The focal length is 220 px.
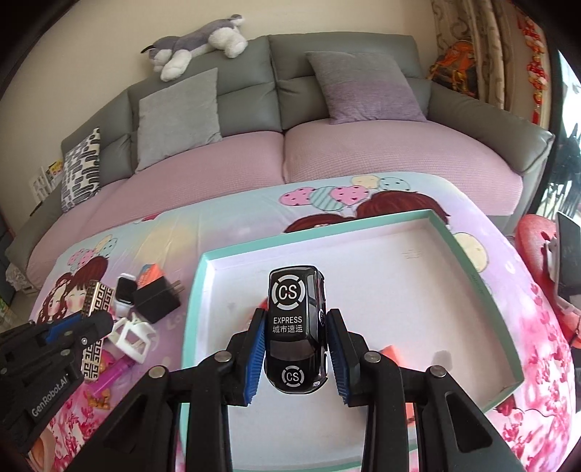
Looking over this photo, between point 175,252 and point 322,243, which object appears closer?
point 322,243

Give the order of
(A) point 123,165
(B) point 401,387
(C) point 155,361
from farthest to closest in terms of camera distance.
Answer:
(A) point 123,165
(C) point 155,361
(B) point 401,387

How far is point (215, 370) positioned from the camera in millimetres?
68

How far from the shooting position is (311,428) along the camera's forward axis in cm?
14.0

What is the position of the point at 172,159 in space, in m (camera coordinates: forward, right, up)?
(0.686, -0.456, 0.361)

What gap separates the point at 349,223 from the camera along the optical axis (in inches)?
9.80

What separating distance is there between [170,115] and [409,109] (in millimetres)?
952

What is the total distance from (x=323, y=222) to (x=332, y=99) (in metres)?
0.639

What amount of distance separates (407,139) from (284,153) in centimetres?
38.1

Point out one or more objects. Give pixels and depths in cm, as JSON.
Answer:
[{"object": "toy car", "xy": [295, 326], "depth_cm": 10.2}, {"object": "tray", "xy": [196, 291], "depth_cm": 22.2}]

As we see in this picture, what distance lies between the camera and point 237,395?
0.064 metres

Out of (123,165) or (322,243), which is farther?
(123,165)

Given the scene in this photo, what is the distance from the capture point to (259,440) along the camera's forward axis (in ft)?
0.448

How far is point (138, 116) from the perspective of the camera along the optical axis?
800mm

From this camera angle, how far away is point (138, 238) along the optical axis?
0.365m

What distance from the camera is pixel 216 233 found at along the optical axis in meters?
0.329

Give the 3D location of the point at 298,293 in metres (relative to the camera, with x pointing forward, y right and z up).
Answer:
(0.110, 0.002, -0.018)

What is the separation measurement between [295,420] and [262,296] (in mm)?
132
